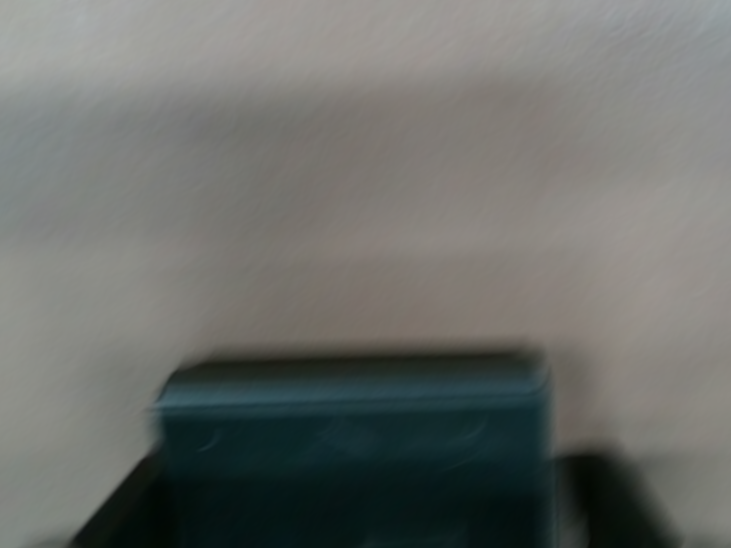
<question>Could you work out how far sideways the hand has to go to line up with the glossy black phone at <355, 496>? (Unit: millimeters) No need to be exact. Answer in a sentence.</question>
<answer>Relative to the jaws, the side-to-side position of the glossy black phone at <355, 496> is 3 mm to the left.</answer>
